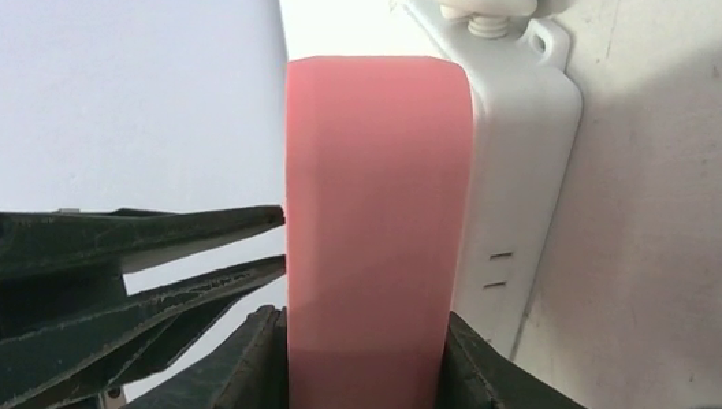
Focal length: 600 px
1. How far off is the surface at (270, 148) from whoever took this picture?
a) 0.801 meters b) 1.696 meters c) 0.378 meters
a
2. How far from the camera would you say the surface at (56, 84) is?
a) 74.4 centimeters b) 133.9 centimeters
a
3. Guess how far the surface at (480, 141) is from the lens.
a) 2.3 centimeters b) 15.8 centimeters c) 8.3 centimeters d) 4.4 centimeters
b
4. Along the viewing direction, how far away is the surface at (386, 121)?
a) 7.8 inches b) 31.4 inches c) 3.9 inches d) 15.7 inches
c
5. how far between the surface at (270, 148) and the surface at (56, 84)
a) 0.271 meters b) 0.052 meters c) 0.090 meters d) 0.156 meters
a
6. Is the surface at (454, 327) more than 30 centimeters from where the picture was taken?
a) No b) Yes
a
